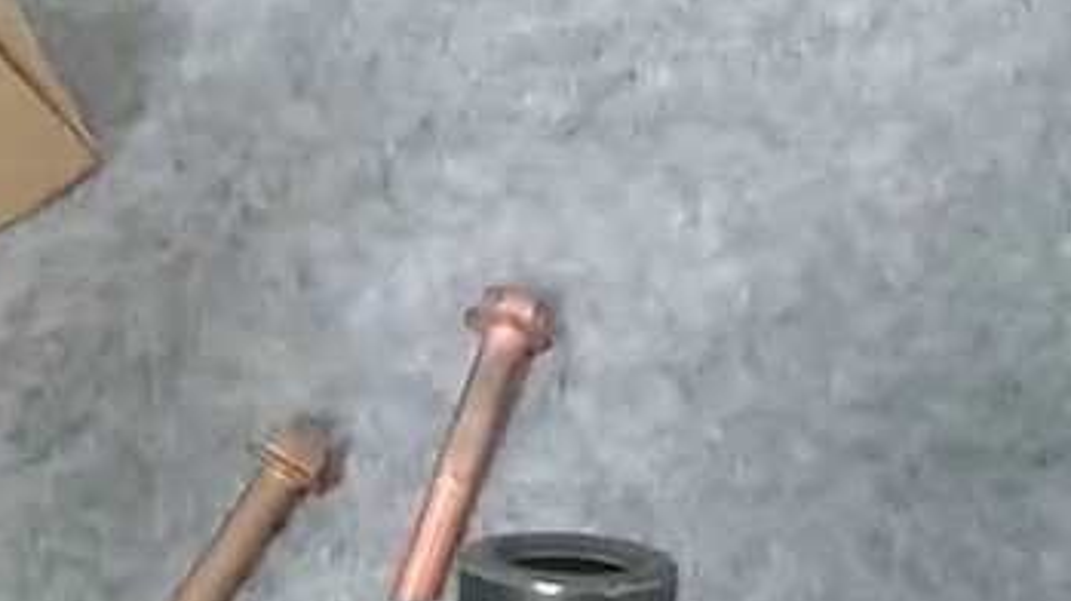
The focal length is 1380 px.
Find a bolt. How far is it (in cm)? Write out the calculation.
Pixel: (514, 323)
Endpoints: (393, 592), (524, 295)
Apparent span = √((524 - 393)² + (592 - 295)²) = 325 px
Actual span ≈ 7.2 cm
Distance from the camera = focal length × actual span / apparent span = 1380 × 7.2 / 325 = 30.6 cm
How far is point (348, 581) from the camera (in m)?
0.307
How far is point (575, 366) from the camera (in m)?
0.319
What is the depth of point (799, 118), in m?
0.335
